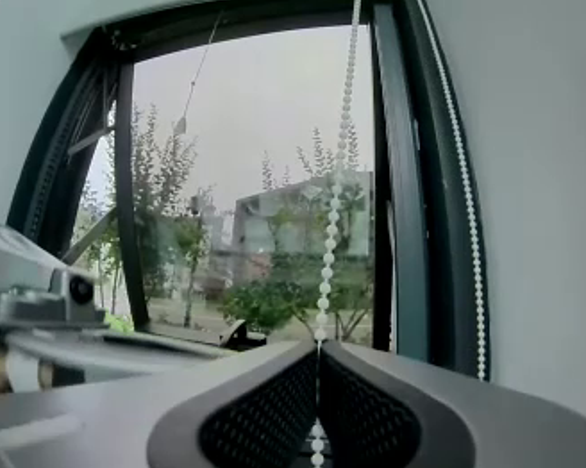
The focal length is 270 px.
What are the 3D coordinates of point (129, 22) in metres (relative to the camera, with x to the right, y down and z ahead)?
(-0.409, -0.496, 0.498)

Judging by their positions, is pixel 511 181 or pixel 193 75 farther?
pixel 193 75

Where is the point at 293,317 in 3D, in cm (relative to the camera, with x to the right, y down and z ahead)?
(0.0, 19.1, 60.9)

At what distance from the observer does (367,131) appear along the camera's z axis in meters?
0.496

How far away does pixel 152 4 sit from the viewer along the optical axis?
425mm

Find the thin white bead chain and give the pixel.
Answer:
(333, 213)

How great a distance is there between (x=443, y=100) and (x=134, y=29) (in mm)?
714

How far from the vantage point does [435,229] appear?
0.869 ft

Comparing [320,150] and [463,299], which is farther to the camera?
[320,150]

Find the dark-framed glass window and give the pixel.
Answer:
[236,195]

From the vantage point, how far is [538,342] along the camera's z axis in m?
0.132

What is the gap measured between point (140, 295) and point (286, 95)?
61.3 cm

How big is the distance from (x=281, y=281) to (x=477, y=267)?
1.450ft

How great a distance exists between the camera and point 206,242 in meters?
0.625

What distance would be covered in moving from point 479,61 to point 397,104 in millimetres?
126

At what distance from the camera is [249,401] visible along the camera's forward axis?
6.6 centimetres

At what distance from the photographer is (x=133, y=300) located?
2.184 ft

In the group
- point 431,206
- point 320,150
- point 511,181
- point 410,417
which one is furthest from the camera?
point 320,150

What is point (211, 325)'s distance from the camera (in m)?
0.657
